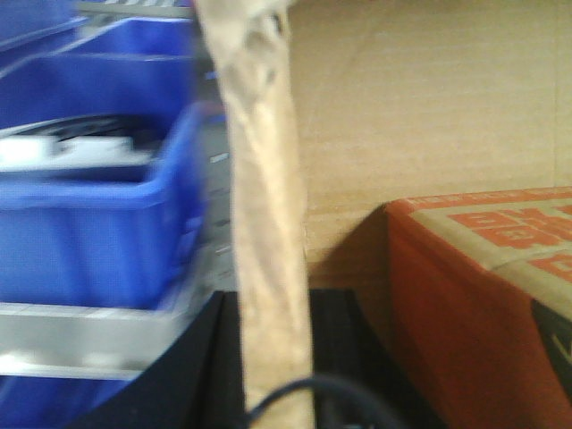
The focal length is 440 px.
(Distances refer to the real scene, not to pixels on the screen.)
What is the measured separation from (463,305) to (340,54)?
139 mm

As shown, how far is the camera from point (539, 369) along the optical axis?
0.127 metres

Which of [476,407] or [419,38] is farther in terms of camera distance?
[419,38]

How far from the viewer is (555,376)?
0.393 feet

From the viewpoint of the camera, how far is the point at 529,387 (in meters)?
0.133

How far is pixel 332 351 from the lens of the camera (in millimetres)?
81

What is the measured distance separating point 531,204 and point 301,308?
0.647ft

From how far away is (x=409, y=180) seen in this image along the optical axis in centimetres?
25.0

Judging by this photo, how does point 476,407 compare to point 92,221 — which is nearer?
point 476,407

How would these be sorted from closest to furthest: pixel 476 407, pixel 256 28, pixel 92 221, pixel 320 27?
pixel 256 28
pixel 476 407
pixel 320 27
pixel 92 221

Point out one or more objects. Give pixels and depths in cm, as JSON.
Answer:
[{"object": "open brown carton", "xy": [429, 99], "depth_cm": 24.3}, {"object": "orange box", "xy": [465, 313], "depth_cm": 16.3}]

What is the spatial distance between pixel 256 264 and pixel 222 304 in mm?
35

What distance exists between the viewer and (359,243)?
0.254 m

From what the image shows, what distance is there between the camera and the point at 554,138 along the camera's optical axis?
0.821ft

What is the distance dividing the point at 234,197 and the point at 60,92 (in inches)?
34.84

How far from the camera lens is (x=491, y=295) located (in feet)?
0.476

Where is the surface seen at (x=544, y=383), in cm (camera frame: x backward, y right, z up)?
(-12.5, 7.5, -5.3)

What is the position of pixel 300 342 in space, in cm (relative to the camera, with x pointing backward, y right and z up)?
(-7.1, 0.4, -2.4)
